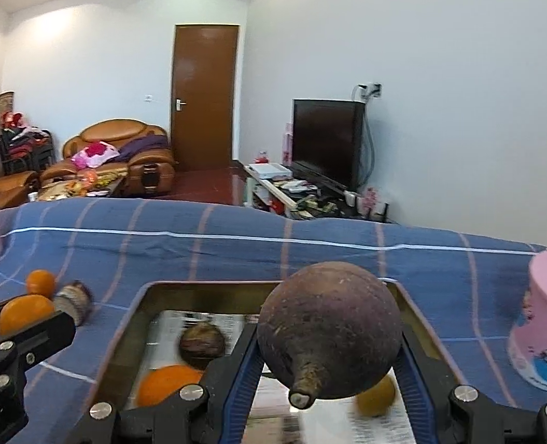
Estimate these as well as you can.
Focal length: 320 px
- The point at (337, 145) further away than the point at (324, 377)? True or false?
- True
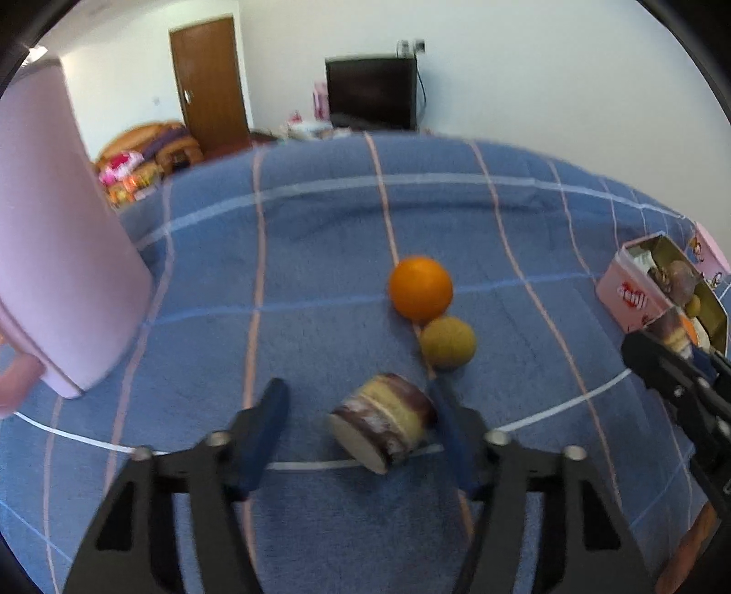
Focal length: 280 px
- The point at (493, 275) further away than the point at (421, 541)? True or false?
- True
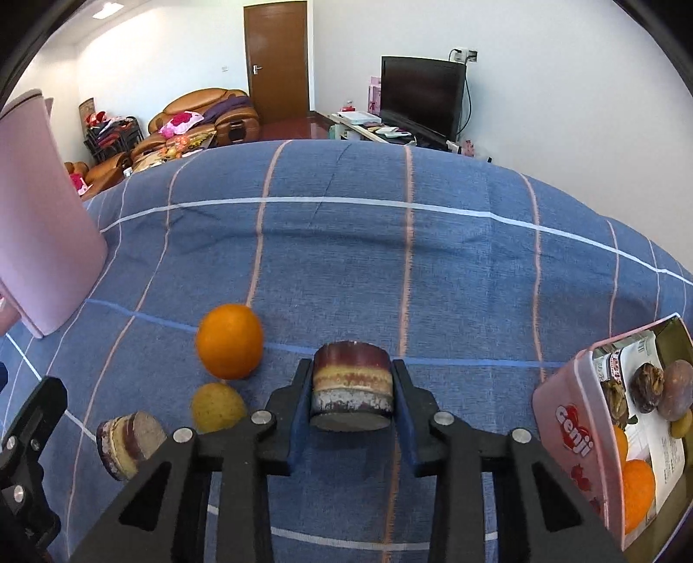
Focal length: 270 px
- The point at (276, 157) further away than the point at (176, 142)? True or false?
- False
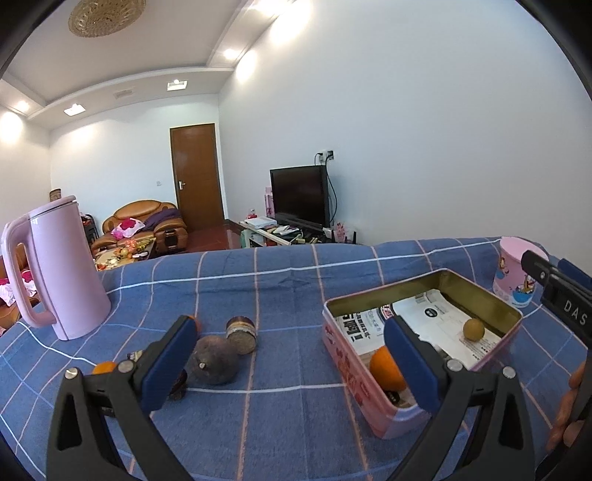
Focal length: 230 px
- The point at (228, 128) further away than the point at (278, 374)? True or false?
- True
